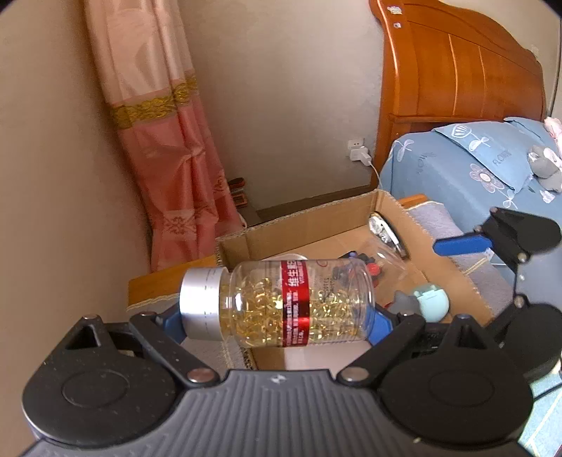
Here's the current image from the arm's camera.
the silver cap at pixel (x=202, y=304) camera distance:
105 mm
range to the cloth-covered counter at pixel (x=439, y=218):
415 mm
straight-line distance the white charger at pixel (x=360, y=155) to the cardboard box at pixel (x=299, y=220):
919 mm
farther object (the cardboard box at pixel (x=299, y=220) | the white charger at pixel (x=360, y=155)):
the white charger
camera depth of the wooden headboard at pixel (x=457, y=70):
775 mm
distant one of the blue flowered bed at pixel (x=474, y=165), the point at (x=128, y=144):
the blue flowered bed at pixel (x=474, y=165)
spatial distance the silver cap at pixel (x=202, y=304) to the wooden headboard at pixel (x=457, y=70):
1301 mm
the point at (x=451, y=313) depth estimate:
269 mm
